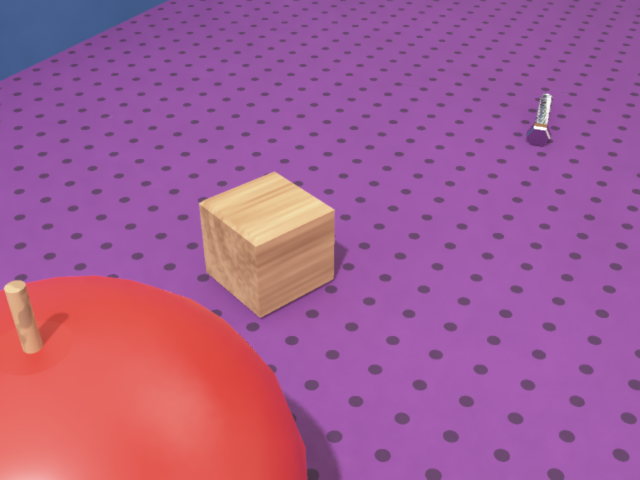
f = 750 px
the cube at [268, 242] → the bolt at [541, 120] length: 5.7in
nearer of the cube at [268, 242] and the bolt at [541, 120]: the cube
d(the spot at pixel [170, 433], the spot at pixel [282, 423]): 0.9in
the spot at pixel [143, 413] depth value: 3.7in
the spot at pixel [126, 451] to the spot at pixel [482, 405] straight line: 4.3in
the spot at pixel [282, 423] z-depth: 4.4in
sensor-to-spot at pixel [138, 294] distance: 4.5in
